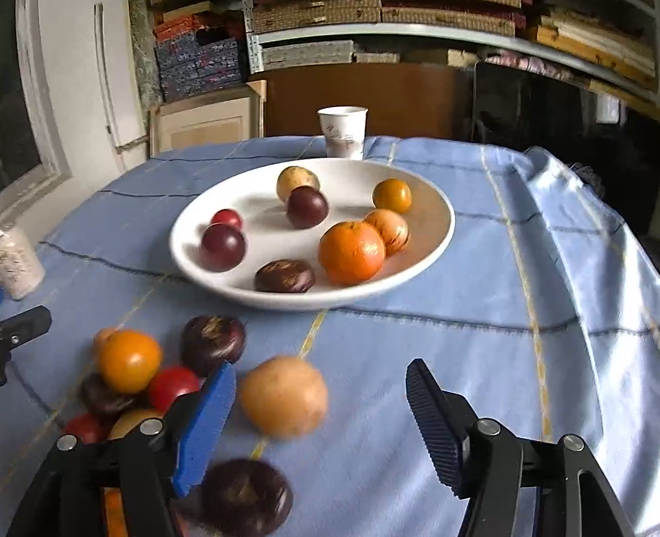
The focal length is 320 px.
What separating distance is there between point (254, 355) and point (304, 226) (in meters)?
0.141

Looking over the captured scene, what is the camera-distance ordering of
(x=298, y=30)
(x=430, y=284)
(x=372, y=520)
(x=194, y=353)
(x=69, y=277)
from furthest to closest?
(x=298, y=30) → (x=69, y=277) → (x=430, y=284) → (x=194, y=353) → (x=372, y=520)

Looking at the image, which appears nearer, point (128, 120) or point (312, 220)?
point (312, 220)

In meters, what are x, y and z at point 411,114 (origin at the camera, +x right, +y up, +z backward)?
(0.327, 0.619, -1.128)

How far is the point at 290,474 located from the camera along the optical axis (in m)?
0.134

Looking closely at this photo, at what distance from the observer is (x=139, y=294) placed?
0.829 ft

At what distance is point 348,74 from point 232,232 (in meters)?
1.159

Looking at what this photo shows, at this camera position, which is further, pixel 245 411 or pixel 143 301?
pixel 143 301

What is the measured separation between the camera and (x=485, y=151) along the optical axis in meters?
0.499

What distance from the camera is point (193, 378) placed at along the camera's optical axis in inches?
6.27

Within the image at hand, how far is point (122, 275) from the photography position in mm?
278

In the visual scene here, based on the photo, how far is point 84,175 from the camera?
42.76 inches

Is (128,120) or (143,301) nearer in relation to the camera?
(143,301)

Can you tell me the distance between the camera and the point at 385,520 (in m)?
0.111

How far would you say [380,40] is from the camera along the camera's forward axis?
1.070 metres

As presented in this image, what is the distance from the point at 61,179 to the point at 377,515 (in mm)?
1571

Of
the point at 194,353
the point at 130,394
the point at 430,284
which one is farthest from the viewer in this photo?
the point at 430,284

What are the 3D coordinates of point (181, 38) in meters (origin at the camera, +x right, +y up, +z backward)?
(-0.758, 1.210, -1.176)

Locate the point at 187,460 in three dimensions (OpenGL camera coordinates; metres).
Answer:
(-0.036, -0.048, -0.063)

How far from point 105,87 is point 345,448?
170.9 centimetres

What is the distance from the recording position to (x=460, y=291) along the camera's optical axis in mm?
233

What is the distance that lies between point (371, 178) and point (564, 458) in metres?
0.348

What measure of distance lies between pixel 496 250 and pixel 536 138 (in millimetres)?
1032
